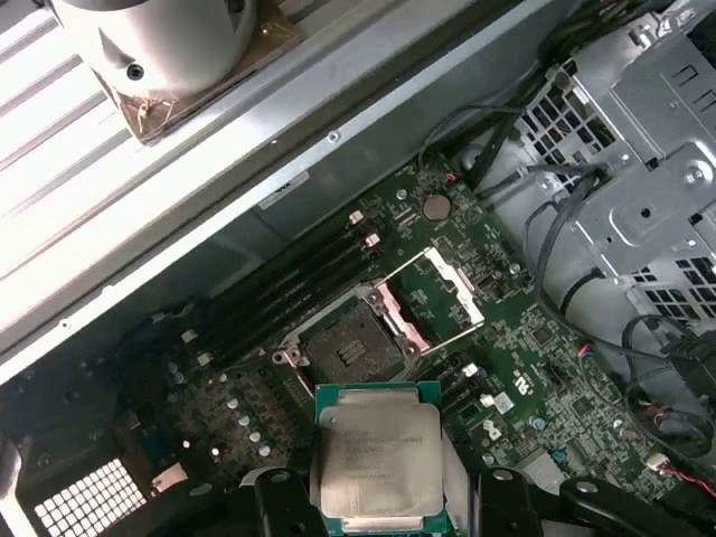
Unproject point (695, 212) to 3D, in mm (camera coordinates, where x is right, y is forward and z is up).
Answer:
(193, 250, 35)

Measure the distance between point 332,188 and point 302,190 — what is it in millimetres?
36

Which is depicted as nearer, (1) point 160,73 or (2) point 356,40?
(1) point 160,73

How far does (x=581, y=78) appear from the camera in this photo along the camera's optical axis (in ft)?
0.849

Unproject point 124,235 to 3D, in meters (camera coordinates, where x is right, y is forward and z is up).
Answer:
(-0.190, 0.363, 0.031)

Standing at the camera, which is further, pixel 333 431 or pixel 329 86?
pixel 329 86

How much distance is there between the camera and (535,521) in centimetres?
9.1

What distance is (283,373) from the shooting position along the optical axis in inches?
12.92

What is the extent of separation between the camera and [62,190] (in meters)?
0.367

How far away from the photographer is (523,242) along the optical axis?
0.346 m

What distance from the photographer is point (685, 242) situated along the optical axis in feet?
0.851

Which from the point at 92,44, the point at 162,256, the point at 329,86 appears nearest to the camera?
the point at 162,256

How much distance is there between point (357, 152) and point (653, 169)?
0.559 feet

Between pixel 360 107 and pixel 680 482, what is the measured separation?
345mm

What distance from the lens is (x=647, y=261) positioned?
24.8cm

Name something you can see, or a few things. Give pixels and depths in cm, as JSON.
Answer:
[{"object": "motherboard", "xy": [526, 335], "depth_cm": 32.7}, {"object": "cpu cover", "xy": [431, 294], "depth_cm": 33.1}]

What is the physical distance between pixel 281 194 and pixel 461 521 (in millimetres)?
170

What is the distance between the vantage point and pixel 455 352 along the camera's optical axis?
32.6 cm
